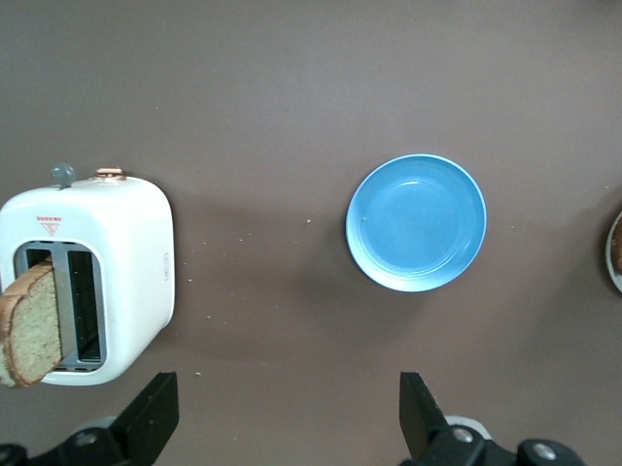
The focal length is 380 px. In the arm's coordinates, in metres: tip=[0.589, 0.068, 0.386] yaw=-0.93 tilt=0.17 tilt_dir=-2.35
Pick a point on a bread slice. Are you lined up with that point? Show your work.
Bread slice: at (29, 308)
Where the gripper would land: (299, 210)
Error right in the image ≈ -0.258 m
Error up in the image ≈ -0.050 m
Image right, in the arm's axes = (cos(yaw), sin(yaw)) = (cos(-0.93), sin(-0.93)) = (0.598, -0.802)
Image up, in the arm's axes = (-sin(yaw), cos(yaw)) = (0.802, 0.598)
Move = error right * image right + error up * image up = -0.258 * (0.598, -0.802) + (-0.050) * (0.802, 0.598) = (-0.194, 0.177) m
Target = tip + move = (0.589, 0.068) + (-0.194, 0.177) = (0.395, 0.245) m
Distance to move = sqrt((-0.194)^2 + 0.177^2) = 0.263 m
Lined up (within 0.02 m)? 0.263 >= 0.02, so no
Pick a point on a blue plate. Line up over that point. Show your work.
Blue plate: at (415, 220)
Where the gripper would land: (299, 210)
Error right in the image ≈ 0.167 m
Error up in the image ≈ -0.017 m
Image right, in the arm's axes = (cos(yaw), sin(yaw)) = (cos(-0.93), sin(-0.93)) = (0.598, -0.802)
Image up, in the arm's axes = (-sin(yaw), cos(yaw)) = (0.802, 0.598)
Move = error right * image right + error up * image up = 0.167 * (0.598, -0.802) + (-0.017) * (0.802, 0.598) = (0.086, -0.144) m
Target = tip + move = (0.589, 0.068) + (0.086, -0.144) = (0.675, -0.076) m
Distance to move = sqrt(0.086^2 + (-0.144)^2) = 0.168 m
Lined up already (within 0.02 m)? 0.168 >= 0.02, so no
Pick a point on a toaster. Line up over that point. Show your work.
Toaster: at (102, 227)
Where the gripper would land: (299, 210)
Error right in the image ≈ -0.199 m
Error up in the image ≈ 0.017 m, after correcting for the viewing angle (in raw pixels, the point is below the landing spot)
Image right, in the arm's axes = (cos(yaw), sin(yaw)) = (cos(-0.93), sin(-0.93)) = (0.598, -0.802)
Image up, in the arm's axes = (-sin(yaw), cos(yaw)) = (0.802, 0.598)
Move = error right * image right + error up * image up = -0.199 * (0.598, -0.802) + 0.017 * (0.802, 0.598) = (-0.105, 0.170) m
Target = tip + move = (0.589, 0.068) + (-0.105, 0.170) = (0.484, 0.238) m
Distance to move = sqrt((-0.105)^2 + 0.170^2) = 0.200 m
Lined up already (within 0.02 m)? 0.200 >= 0.02, so no
